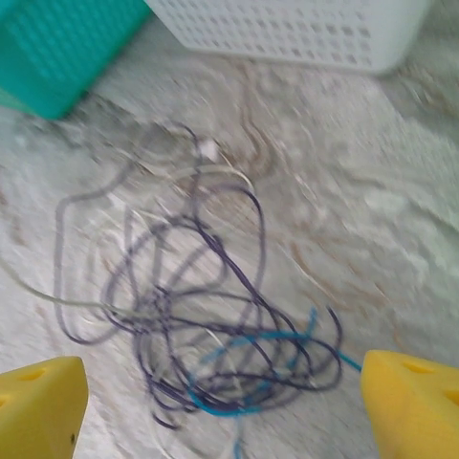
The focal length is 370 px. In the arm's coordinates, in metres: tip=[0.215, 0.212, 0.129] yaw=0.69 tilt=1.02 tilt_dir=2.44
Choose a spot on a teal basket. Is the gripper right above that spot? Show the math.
Teal basket: at (37, 49)
Where the gripper would land: (289, 414)
Error right in the image ≈ -0.155 m
Error up in the image ≈ 0.258 m
Image right, in the arm's axes = (cos(yaw), sin(yaw)) = (cos(0.69), sin(0.69)) = (0.771, 0.637)
Image up, in the arm's axes = (-sin(yaw), cos(yaw)) = (-0.637, 0.771)
Move = error right · image right + error up · image up = -0.155 · (0.771, 0.637) + 0.258 · (-0.637, 0.771) = (-0.284, 0.100) m
Goal = tip + move = (0.215, 0.212) + (-0.284, 0.100) = (-0.069, 0.312) m
Distance to move = √((-0.284)² + 0.100²) = 0.301 m
Lined up (within 0.02 m)? 0.301 ≥ 0.02, so no
